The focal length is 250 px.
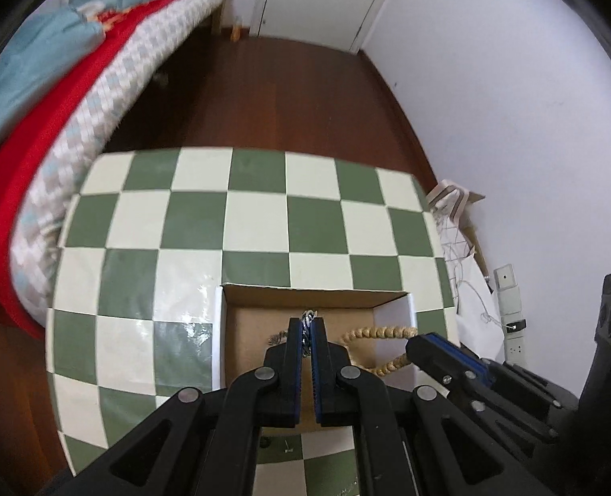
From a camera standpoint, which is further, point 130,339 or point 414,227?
point 414,227

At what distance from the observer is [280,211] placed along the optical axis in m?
0.305

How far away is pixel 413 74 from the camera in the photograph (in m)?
1.102

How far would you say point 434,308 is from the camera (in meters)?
0.315

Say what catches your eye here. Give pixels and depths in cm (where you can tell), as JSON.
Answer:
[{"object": "open white cardboard box", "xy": [390, 299], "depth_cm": 24.6}, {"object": "green-and-cream checkered table", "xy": [257, 228], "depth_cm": 28.7}, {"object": "silver chain bracelet", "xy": [307, 317]}]

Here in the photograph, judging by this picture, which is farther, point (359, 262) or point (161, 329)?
point (359, 262)

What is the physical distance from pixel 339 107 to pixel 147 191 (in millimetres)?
1243

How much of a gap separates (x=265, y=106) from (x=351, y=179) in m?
0.939

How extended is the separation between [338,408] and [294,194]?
0.285 meters

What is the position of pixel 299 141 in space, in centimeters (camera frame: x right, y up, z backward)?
(-2.7, 46.6, -99.8)

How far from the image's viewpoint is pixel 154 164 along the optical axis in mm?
282

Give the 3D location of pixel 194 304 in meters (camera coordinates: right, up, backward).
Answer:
(-0.117, -0.058, -0.234)

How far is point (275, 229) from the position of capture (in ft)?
0.963

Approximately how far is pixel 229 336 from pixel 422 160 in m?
1.261

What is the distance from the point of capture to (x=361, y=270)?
0.999 feet

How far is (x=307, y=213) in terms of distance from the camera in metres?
0.315

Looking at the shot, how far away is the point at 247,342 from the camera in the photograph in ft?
0.766

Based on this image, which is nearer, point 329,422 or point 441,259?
point 329,422
